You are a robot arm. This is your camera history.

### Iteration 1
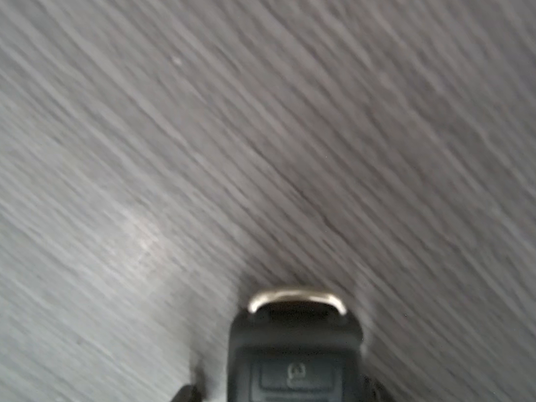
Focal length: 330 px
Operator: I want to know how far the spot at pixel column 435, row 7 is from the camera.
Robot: 6.2 centimeters
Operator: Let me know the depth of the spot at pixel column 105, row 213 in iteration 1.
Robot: 8.0 centimeters
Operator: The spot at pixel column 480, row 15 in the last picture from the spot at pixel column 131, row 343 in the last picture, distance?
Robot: 10.8 centimeters

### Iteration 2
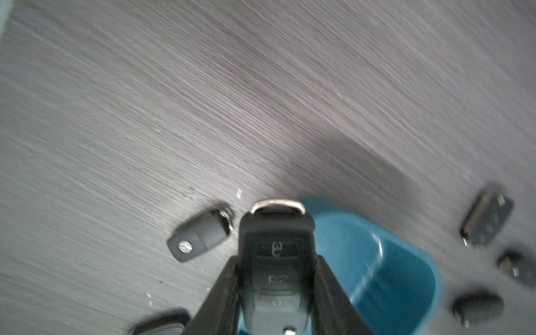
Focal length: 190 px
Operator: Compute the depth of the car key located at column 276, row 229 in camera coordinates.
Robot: 7.8 centimeters
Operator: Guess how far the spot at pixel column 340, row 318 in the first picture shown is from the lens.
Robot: 7.9 centimeters
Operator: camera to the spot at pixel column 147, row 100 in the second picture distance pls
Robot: 18.1 centimeters
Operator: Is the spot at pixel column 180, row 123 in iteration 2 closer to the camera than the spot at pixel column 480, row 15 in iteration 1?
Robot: no
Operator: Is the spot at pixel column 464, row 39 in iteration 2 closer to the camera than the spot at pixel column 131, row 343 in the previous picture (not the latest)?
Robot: no
